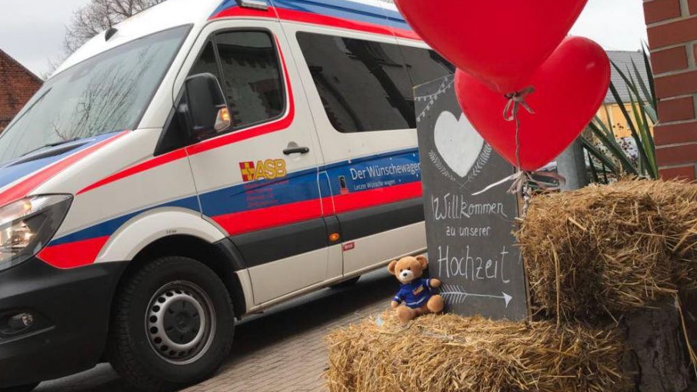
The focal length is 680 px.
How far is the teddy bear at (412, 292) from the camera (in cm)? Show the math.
Opposite edges: (405, 256), (420, 315)
Actual span: about 27.6 cm
Span in pixels = sqrt((420 - 405)^2 + (315 - 256)^2) = 61 px
Distance = focal length * actual span / span in pixels = 680 * 27.6 / 61 = 307.7 cm
